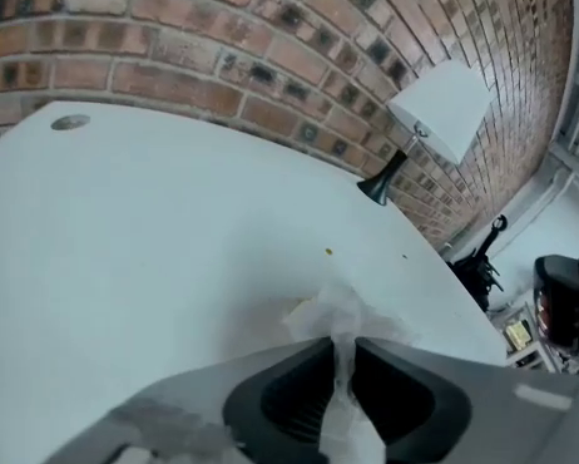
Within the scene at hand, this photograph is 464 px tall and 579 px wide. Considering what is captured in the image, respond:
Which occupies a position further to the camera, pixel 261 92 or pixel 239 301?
pixel 261 92

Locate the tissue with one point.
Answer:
(335,315)

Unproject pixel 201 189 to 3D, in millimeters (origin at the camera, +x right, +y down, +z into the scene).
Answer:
(-92, -43, 196)

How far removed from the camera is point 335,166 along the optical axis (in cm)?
49.3

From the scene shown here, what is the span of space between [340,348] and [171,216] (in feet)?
0.538

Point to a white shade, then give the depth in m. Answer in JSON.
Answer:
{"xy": [439, 104], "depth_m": 0.246}

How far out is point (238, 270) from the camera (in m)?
0.148

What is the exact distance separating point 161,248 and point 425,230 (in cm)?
138.3

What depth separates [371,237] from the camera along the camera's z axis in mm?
282

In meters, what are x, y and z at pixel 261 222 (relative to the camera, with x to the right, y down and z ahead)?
(-0.029, -0.010, 0.199)

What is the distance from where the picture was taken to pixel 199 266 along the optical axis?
0.448ft

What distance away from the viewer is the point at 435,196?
79.5 cm

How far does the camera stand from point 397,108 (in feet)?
1.055

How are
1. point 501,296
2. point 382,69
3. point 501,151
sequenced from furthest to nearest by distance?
point 501,296
point 501,151
point 382,69

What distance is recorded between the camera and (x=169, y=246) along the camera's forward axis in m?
0.137

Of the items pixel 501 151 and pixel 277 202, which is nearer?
pixel 277 202

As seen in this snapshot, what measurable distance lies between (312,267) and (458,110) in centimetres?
39.7

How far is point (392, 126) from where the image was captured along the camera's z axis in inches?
17.62

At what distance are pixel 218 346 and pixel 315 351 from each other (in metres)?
0.058

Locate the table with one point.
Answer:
[118,230]
